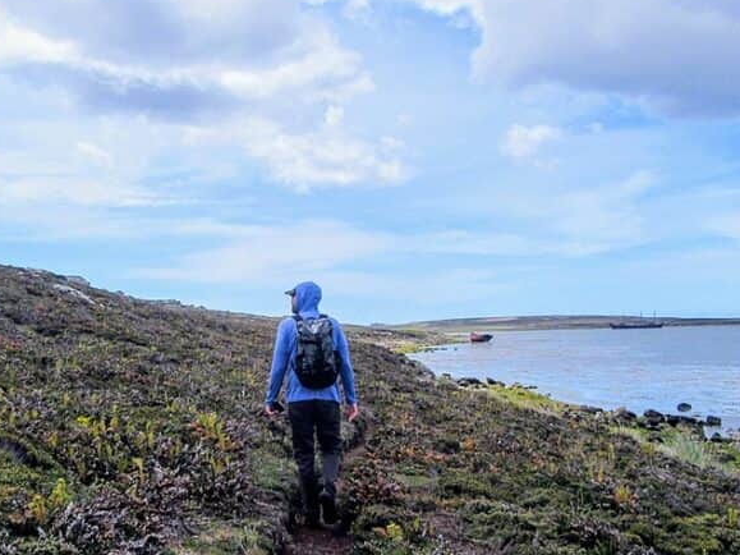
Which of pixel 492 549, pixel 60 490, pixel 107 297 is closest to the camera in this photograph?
pixel 60 490

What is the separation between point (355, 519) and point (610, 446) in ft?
33.4

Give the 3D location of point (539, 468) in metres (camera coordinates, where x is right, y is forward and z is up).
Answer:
(3.02, 13.17, -3.52)

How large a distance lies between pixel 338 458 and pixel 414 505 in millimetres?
1475

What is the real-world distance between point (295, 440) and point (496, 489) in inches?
149

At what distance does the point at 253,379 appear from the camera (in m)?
18.6

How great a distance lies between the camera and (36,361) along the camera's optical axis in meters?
14.4

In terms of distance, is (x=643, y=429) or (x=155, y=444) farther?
(x=643, y=429)

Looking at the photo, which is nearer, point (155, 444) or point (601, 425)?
point (155, 444)

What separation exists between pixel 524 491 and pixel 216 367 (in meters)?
10.6

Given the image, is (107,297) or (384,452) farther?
(107,297)

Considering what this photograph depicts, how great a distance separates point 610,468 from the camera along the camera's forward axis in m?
14.2

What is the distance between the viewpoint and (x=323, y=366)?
925 cm

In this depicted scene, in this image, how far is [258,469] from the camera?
10583 mm

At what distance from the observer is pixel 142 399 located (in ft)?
42.1

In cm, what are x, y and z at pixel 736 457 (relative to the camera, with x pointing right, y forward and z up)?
(1163, 2421, -593)

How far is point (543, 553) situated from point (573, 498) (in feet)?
11.6

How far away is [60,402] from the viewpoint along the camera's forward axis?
11.1 meters

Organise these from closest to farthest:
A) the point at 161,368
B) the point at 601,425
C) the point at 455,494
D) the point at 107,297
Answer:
the point at 455,494, the point at 161,368, the point at 601,425, the point at 107,297

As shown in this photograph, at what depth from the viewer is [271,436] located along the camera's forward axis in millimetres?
12851

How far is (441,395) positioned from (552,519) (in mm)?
14993

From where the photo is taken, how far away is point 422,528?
8910 mm

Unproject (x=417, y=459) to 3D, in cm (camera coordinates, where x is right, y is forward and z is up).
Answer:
(84, 1312, -339)
